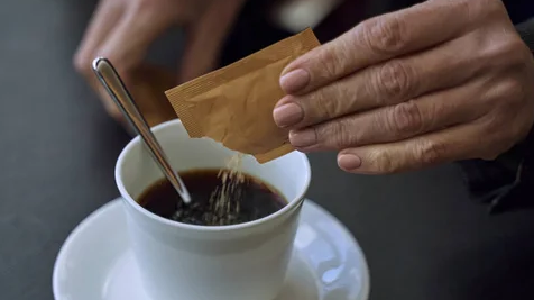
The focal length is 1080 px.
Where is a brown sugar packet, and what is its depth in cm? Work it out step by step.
Position in the image: (241, 100)
Edges: (192, 137), (319, 42)
Apparent size = sqrt((319 - 192)**2 + (137 - 42)**2) = 159 px
Actual size ~ 6.7 cm
Depth = focal length * actual size / apparent size = 1080 * 6.7 / 159 = 45.5 cm
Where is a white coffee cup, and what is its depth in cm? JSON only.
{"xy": [201, 251], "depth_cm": 45.4}
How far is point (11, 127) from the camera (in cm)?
61.8
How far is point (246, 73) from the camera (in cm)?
45.2
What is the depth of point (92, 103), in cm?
64.2
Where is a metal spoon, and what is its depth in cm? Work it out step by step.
Position in the image: (138, 121)
Edges: (97, 58), (190, 202)
Apparent size = sqrt((190 - 97)**2 + (202 - 58)**2) = 171 px
Actual size ~ 7.6 cm
Depth = focal length * actual size / apparent size = 1080 * 7.6 / 171 = 48.0 cm
